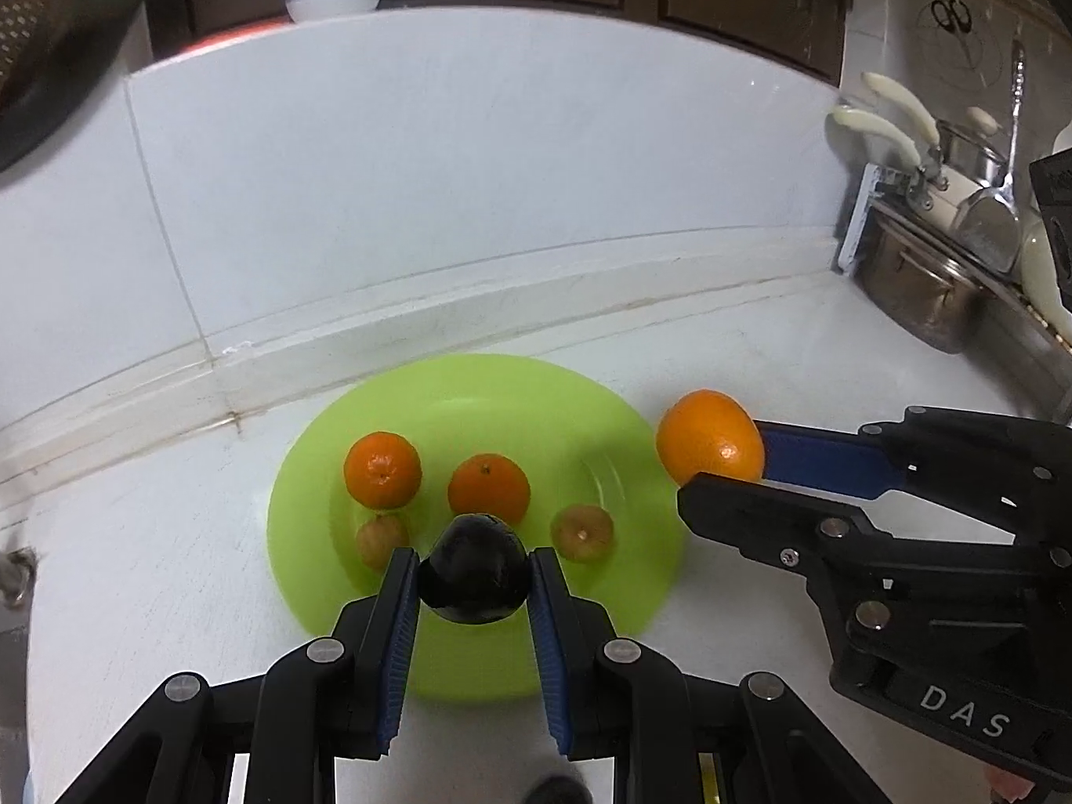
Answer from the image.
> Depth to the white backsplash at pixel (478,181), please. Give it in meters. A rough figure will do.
Roughly 0.28 meters from the viewpoint.
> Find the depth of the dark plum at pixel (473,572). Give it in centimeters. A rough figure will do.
Roughly 10 centimeters from the viewpoint.
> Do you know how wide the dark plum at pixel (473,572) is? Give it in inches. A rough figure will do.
Around 1 inch across.
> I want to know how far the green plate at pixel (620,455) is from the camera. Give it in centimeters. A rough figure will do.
Approximately 26 centimeters.
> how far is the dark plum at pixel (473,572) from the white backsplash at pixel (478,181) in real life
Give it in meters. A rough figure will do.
Roughly 0.27 meters in a straight line.
